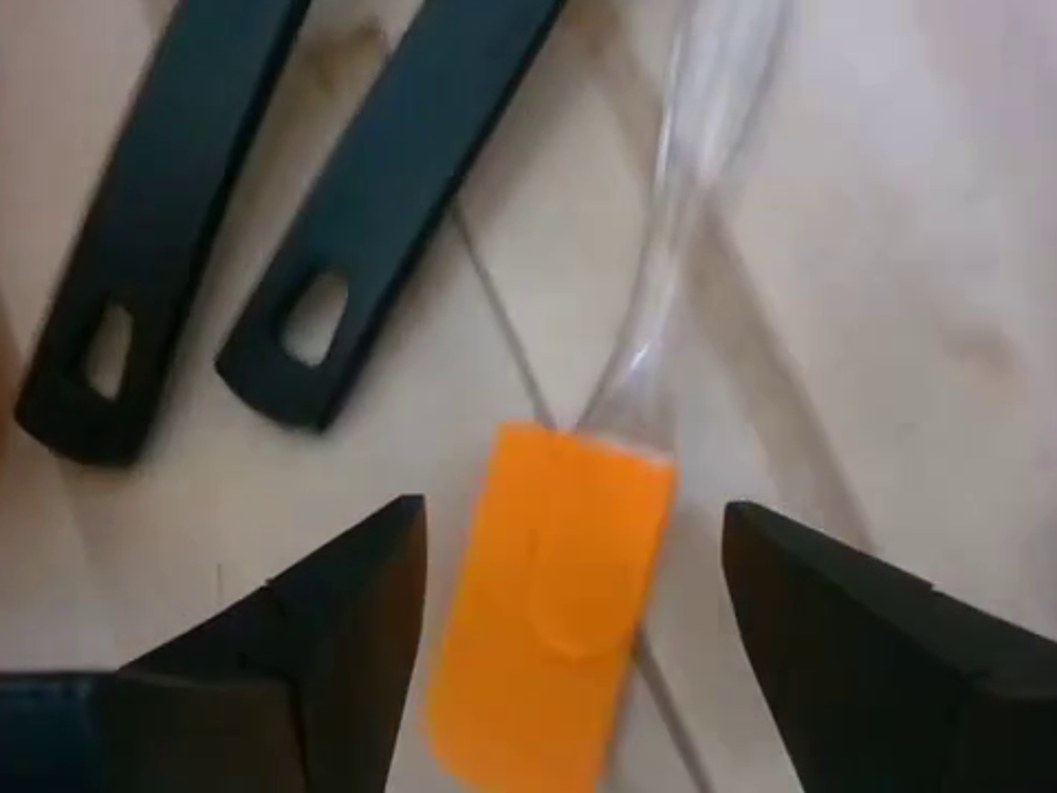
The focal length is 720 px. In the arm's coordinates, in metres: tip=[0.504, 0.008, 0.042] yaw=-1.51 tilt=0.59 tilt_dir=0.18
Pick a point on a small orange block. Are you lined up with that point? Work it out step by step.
Small orange block: at (551, 584)
Where the gripper would land: (578, 538)
Offset right in the picture ≈ -0.004 m
Offset up in the picture ≈ -0.008 m
Picture right, in the arm's axes = (cos(yaw), sin(yaw)) = (cos(-1.51), sin(-1.51)) = (0.061, -0.998)
Picture up, in the arm's axes = (-sin(yaw), cos(yaw)) = (0.998, 0.061)
Move = offset right × picture right + offset up × picture up = -0.004 × (0.061, -0.998) + (-0.008) × (0.998, 0.061) = (-0.008, 0.004) m
New position = tip + move = (0.504, 0.008) + (-0.008, 0.004) = (0.496, 0.012) m
Length of the move = √((-0.008)² + 0.004²) = 0.009 m
Lined up (within 0.02 m)? 0.009 < 0.02, so yes
